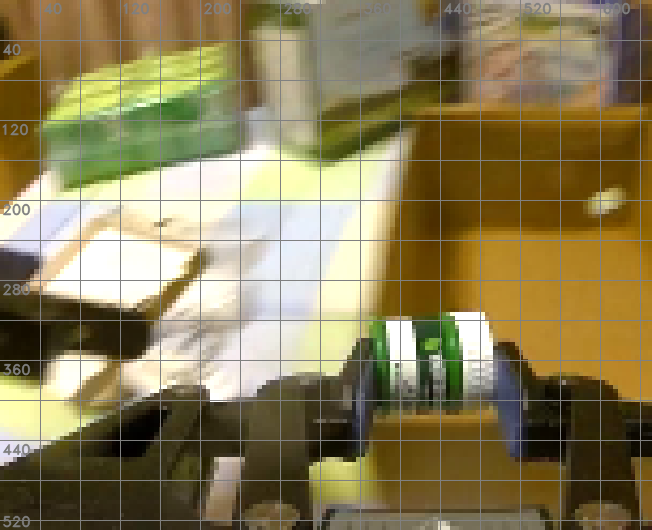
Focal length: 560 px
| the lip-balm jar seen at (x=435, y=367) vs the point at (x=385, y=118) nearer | The lip-balm jar seen at (x=435, y=367). |
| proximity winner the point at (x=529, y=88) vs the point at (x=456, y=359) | The point at (x=456, y=359). |
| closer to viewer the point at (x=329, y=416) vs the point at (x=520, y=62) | The point at (x=329, y=416). |
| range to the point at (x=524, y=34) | 61.4 cm. |
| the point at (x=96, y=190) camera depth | 70.4 cm. |
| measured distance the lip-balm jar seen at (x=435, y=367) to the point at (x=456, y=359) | 0.6 cm. |
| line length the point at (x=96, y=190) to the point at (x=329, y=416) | 69.0 cm. |
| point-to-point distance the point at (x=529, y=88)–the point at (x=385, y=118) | 18.7 cm. |
